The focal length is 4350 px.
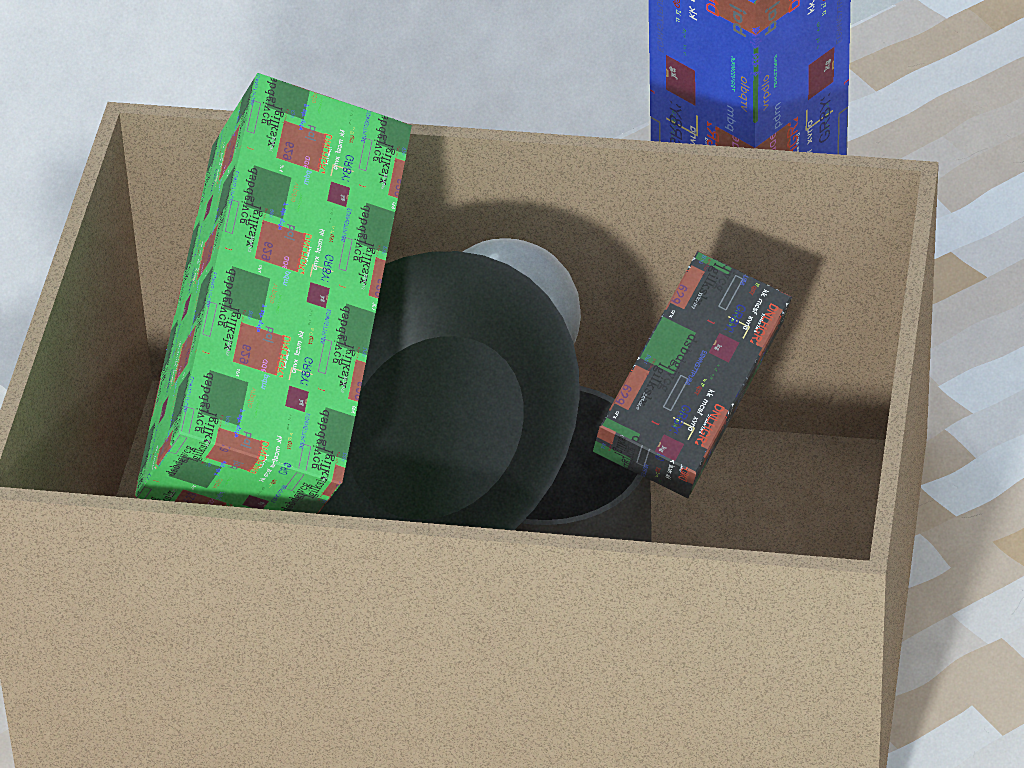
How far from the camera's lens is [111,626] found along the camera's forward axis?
1.85m

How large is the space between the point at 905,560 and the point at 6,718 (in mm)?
407

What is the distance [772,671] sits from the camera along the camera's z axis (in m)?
1.80

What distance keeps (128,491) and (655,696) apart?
33.6 centimetres

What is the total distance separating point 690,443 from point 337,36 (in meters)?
0.75

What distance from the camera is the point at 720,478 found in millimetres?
2037

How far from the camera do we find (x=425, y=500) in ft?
6.15

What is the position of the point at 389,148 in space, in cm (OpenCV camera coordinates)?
(-5.3, -10.2, 187.8)

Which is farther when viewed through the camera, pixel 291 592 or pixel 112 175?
pixel 112 175

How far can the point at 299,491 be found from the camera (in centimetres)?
180.8

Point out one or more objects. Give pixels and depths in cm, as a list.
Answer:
- box [276, 304]: 182.4 cm

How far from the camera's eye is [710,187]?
196.2cm

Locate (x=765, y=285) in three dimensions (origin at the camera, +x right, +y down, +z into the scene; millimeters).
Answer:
(111, -43, 1910)

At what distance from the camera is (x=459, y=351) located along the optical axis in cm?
189.6

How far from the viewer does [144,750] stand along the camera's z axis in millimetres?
1897

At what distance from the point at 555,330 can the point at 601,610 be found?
13.6 centimetres

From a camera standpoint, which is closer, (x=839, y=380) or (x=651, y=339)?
(x=651, y=339)
